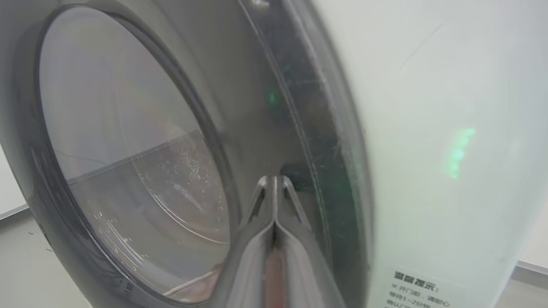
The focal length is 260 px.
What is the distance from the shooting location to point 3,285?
60.8 centimetres

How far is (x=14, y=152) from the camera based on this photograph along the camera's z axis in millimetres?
279

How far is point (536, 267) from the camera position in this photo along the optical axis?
629 mm

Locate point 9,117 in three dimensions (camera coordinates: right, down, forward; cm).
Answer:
(-28.8, -4.0, 25.7)

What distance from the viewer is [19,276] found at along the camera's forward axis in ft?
2.109

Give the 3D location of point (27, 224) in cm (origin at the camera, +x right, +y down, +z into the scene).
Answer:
(-86.9, 24.8, 83.4)

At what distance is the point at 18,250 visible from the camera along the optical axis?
72.6 centimetres

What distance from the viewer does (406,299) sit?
0.417 ft

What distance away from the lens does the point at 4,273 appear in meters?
0.642

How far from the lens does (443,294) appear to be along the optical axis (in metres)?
0.118

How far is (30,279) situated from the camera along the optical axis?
637 millimetres
